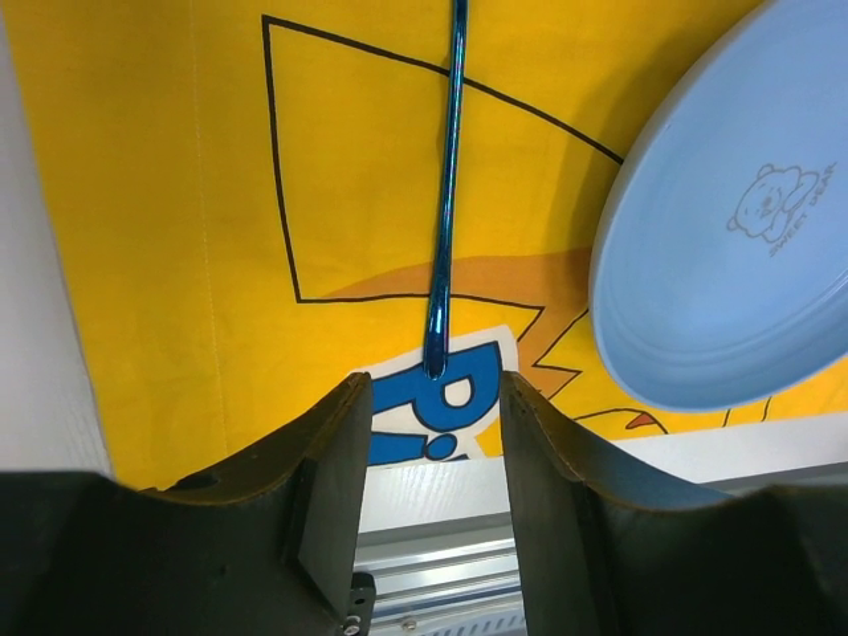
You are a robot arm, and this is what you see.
**Question:** Distance of the plate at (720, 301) from the gripper fingertips (millimetres)?
**Answer:** 174

**Question:** Sideways distance, fingertips to the cloth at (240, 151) (millimetres)?
**Answer:** left 59

**Question:** Determine the axial distance between the fingertips and the cloth. Report lengths in millimetres.
**Answer:** 56

